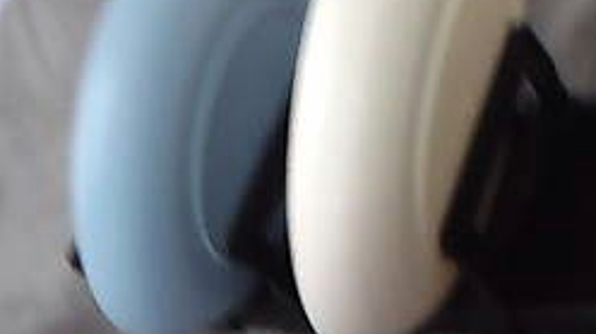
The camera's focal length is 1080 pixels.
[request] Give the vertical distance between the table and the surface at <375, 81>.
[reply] 6.3 inches
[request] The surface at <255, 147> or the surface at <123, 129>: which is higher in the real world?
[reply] The surface at <123, 129>
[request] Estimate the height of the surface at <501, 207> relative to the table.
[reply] 1.4 inches
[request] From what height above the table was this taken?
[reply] 13.5 inches
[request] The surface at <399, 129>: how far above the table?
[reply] 5.5 inches
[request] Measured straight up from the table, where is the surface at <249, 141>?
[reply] 3.4 inches
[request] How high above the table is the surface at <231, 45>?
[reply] 4.8 inches
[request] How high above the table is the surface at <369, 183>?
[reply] 5.5 inches
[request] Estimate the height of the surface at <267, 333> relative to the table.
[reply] 0.0 inches
